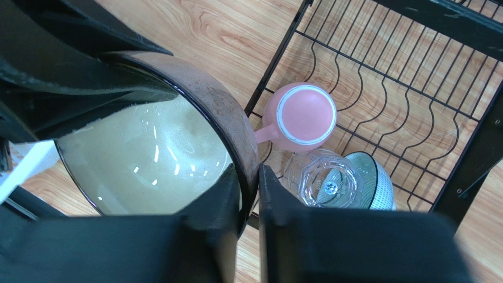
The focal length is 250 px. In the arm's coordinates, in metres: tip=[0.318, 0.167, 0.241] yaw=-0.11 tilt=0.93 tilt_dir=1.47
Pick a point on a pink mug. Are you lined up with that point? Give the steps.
Pink mug: pixel (299, 117)
Going straight down, the gripper lands at: (253, 160)
Gap right in the picture ≈ 0.048 m
Gap up in the picture ≈ 0.043 m
Picture right, in the arm's axes = (cos(yaw), sin(yaw)) = (cos(-0.11), sin(-0.11)) = (0.994, -0.110)
Picture up, in the arm's axes = (-sin(yaw), cos(yaw)) = (0.110, 0.994)
Move = gap right · picture right + gap up · picture up = 0.048 · (0.994, -0.110) + 0.043 · (0.110, 0.994) = (0.052, 0.037) m
New position = tip + move = (0.318, 0.167) + (0.052, 0.037) = (0.370, 0.204) m
Distance to move = √(0.052² + 0.037²) = 0.064 m
Lined up (within 0.02 m)? 0.064 ≥ 0.02, so no
